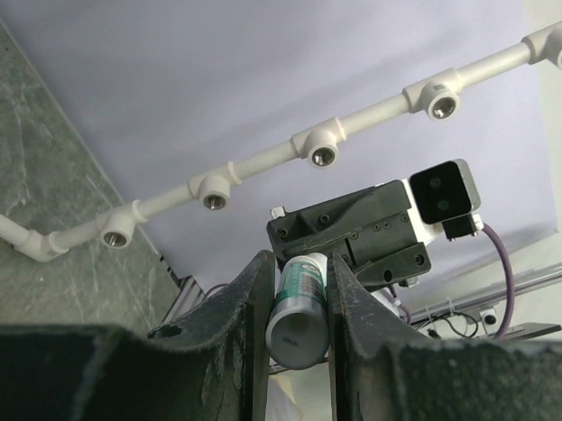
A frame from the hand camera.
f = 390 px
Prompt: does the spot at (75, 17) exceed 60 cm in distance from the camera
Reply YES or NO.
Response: YES

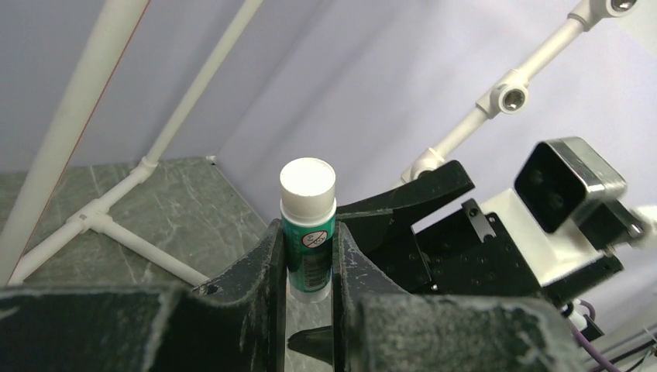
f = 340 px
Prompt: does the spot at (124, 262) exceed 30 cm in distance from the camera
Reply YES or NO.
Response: YES

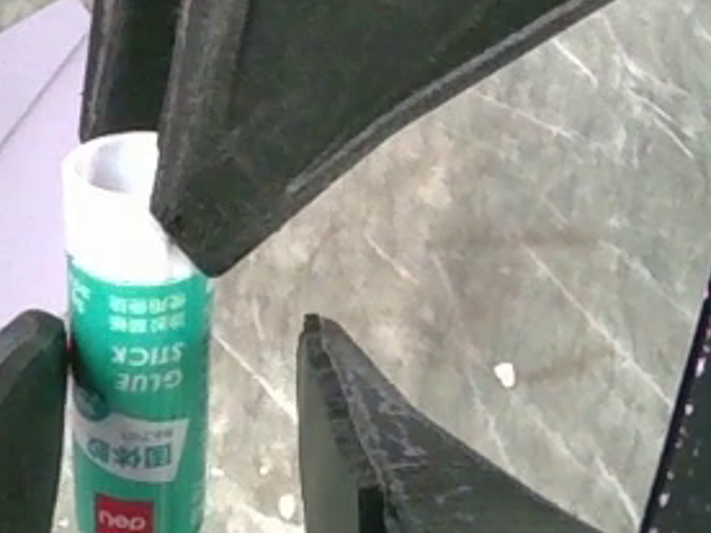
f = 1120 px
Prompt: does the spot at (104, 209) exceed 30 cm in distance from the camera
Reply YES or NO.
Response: NO

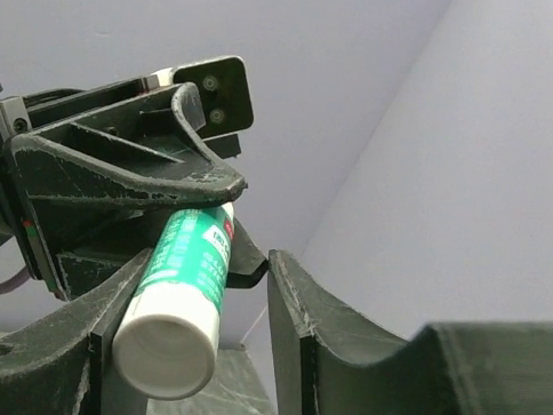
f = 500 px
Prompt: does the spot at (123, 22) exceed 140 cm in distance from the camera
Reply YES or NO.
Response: NO

